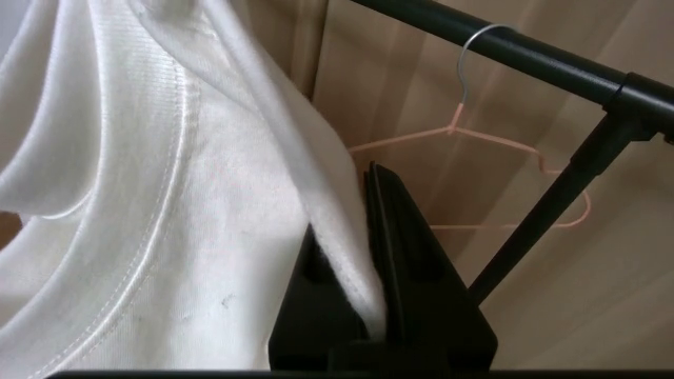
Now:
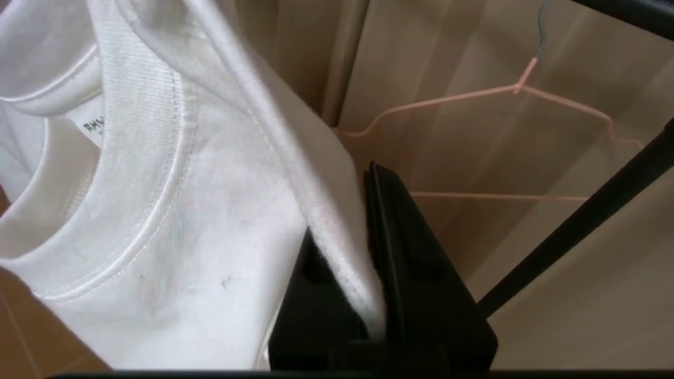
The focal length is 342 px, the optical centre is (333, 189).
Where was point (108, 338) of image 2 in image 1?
out of view
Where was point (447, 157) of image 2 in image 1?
hidden
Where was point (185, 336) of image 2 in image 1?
out of view
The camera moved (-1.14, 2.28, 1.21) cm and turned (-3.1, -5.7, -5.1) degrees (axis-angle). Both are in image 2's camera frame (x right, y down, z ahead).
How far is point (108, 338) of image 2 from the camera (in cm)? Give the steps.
In image 1: out of view, so can't triangulate
Estimated depth ~ 18.7 cm
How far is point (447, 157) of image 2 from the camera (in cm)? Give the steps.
In image 1: hidden, so can't triangulate
Estimated depth ~ 62.0 cm
